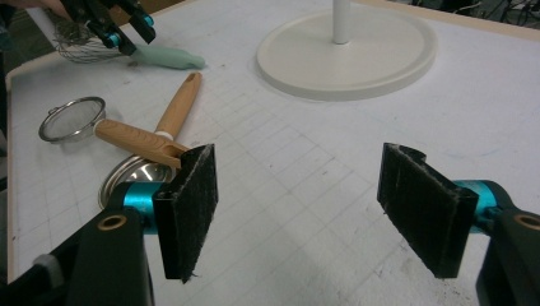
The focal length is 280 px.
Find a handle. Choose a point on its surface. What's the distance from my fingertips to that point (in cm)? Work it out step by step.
Where the fingertips would meet: pixel (292, 168), depth ≈ 11.2 cm
Handle: pixel (139, 142), depth ≈ 23.4 cm
Ahead = object depth − fingertip depth = 23.4 − 11.2 = 12.2 cm
Right of the fingertips ≈ -12.0 cm
Down from the fingertips ≈ -1.5 cm
Distance = √(ahead² + right² + down²) = √(12.2² + (-12.0)² + (-1.5)²) = 17.2 cm
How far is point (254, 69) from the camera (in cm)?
34.5
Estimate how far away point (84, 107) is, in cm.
31.6
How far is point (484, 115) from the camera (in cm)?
23.0
